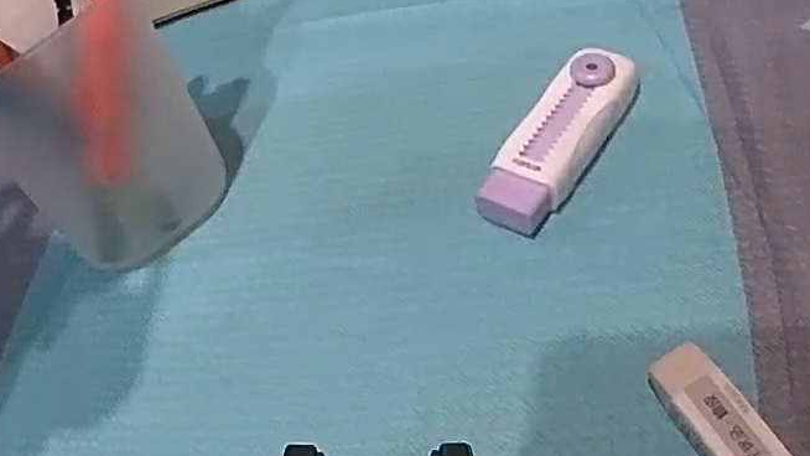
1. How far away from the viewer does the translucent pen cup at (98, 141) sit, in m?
0.224 meters
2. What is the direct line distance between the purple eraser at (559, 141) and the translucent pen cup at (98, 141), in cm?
14.3 centimeters
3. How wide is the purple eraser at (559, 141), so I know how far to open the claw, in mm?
27 millimeters
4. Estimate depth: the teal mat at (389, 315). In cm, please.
22.6 centimeters
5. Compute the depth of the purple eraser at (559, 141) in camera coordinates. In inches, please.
9.1 inches
